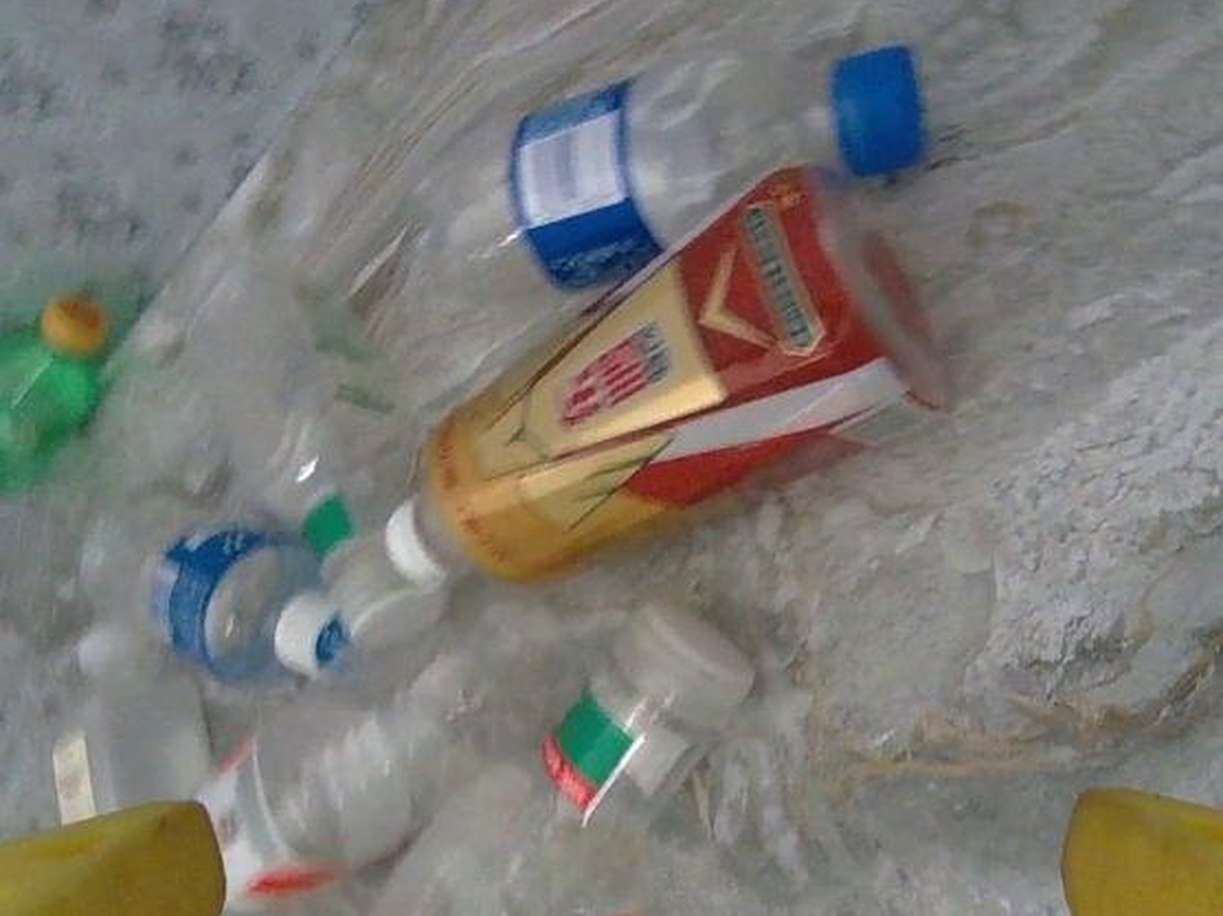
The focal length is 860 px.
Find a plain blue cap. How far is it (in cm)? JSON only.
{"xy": [879, 108], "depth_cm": 21.7}
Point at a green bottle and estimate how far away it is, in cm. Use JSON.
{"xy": [29, 392], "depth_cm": 48.1}
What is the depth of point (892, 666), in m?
0.241
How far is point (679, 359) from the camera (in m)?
0.207
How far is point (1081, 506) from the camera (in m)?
0.216
